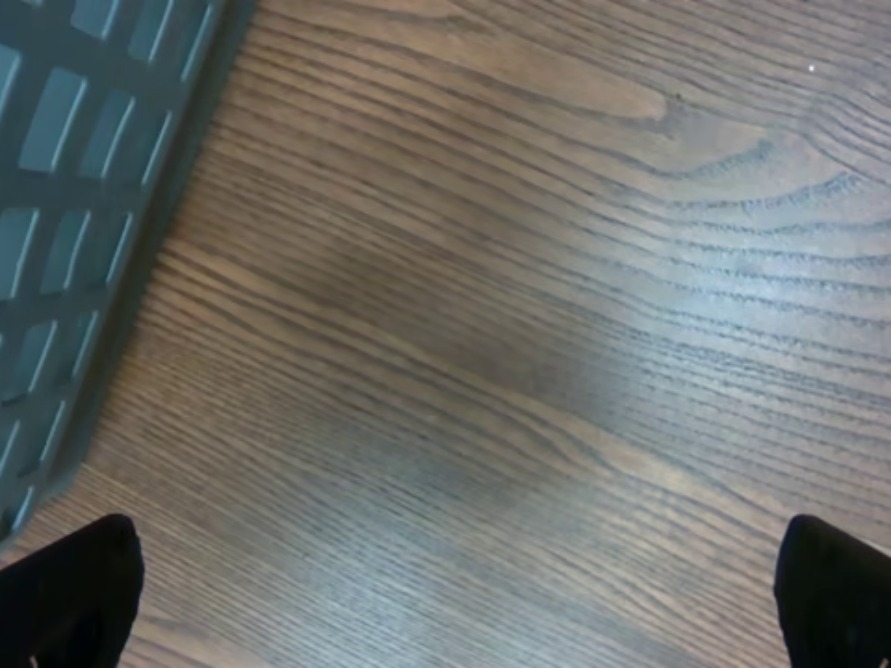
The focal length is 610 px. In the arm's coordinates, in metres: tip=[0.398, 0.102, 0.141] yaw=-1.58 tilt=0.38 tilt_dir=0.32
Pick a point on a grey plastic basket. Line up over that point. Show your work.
Grey plastic basket: pixel (32, 101)
Spot straight below the gripper: (495, 385)
Error right in the picture ≈ -0.105 m
Error up in the picture ≈ 0.083 m
Picture right, in the arm's axes = (cos(yaw), sin(yaw)) = (cos(-1.58), sin(-1.58)) = (-0.009, -1.000)
Picture up, in the arm's axes = (-sin(yaw), cos(yaw)) = (1.000, -0.009)
Move = error right × picture right + error up × picture up = -0.105 × (-0.009, -1.000) + 0.083 × (1.000, -0.009) = (0.084, 0.104) m
Goal = tip + move = (0.398, 0.102) + (0.084, 0.104) = (0.482, 0.206) m
Length of the move = √(0.084² + 0.104²) = 0.134 m
Lined up before moving (within 0.02 m)? 0.134 ≥ 0.02, so no
